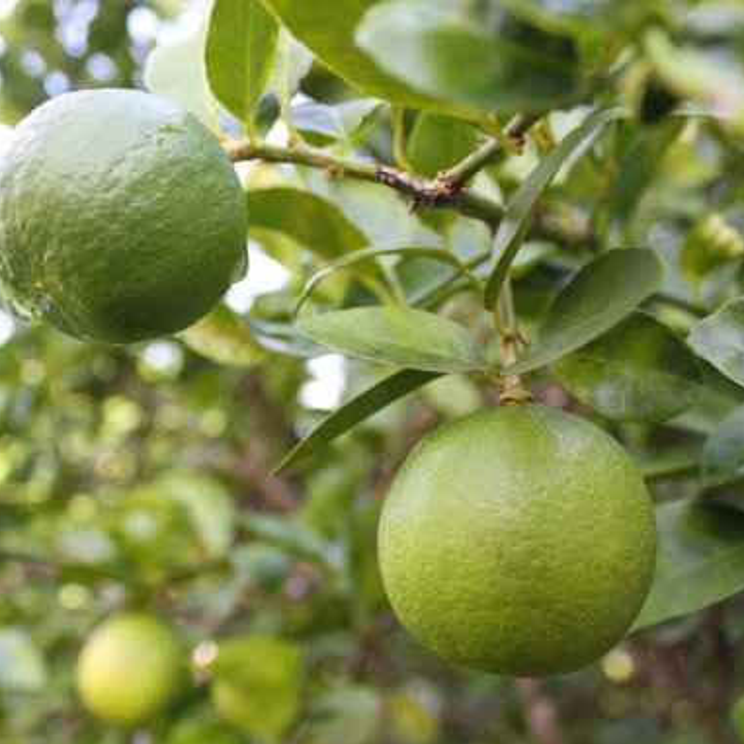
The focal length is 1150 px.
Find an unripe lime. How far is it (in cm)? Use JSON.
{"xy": [518, 541], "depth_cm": 23.5}
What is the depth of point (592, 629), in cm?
23.7
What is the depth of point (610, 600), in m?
0.237
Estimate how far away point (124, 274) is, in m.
0.243
